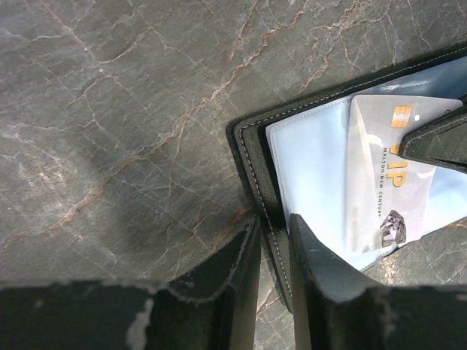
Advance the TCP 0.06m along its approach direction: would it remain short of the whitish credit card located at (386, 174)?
No.

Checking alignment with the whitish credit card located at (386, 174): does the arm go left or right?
Right.

